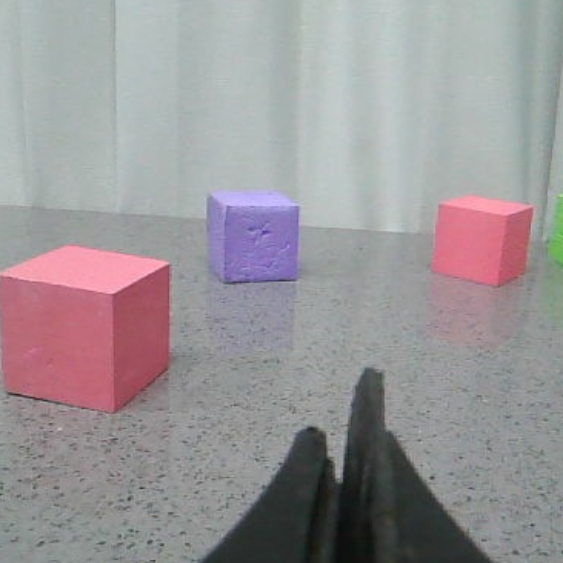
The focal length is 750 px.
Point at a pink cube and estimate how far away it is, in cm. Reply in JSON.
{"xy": [83, 311], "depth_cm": 34.9}
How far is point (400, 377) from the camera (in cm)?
42.6
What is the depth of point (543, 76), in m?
0.744
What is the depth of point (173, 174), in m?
0.767
